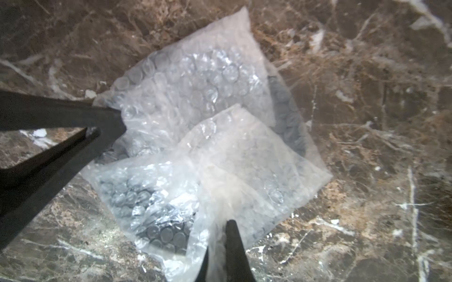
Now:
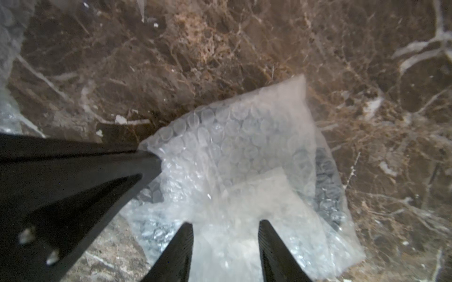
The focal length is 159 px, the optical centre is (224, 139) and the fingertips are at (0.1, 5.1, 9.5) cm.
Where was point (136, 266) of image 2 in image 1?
[126, 252]
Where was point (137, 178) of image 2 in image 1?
[95, 135]
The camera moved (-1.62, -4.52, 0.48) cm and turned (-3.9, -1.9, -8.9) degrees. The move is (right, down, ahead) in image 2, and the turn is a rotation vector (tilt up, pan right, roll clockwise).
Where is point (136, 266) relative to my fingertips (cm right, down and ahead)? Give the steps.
In image 1: (126, 252)
Lens distortion: small
Without the rotation = (126, 252) rotated by (3.9, 1.9, 8.9) degrees = (122, 220)
Parallax in y = 220 − 266 = -46 px
Pixels from centre = 220 − 139 = 81 px
Depth = (focal length × move down − pixels from centre × move ahead) / parallax = (159 × (-4.52) − 81 × 0.48) / (-46) = (-718.68 − 38.88) / (-46) = -757.56 / (-46) = 16.5 cm
Right of the camera ≈ -9.2 cm
Down from the camera ≈ 12.4 cm
From the fingertips = (right, down, depth) − fingertips = (-9.2, 12.4, 16.5) − (0.1, 5.1, 9.5) = (-9.3, 7.3, 7.0) cm
Is that point where the fingertips would close? no
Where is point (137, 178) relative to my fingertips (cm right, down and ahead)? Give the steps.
In image 1: (95, 135)
Lens distortion: small
Without the rotation = (95, 135) rotated by (3.9, 1.9, 8.9) degrees = (105, 105)
Parallax in y = 105 − 178 = -73 px
Pixels from centre = 105 − 139 = -34 px
Depth = (focal length × move down − pixels from centre × move ahead) / parallax = (159 × (-4.52) − (-34) × 0.48) / (-73) = (-718.68 − (-16.32)) / (-73) = -702.36 / (-73) = 9.6 cm
Right of the camera ≈ -5.3 cm
Down from the camera ≈ 2.2 cm
From the fingertips = (right, down, depth) − fingertips = (-5.3, 2.2, 9.6) − (0.1, 5.1, 9.5) = (-5.4, -2.9, 0.1) cm
Is that point where the fingertips would close? no
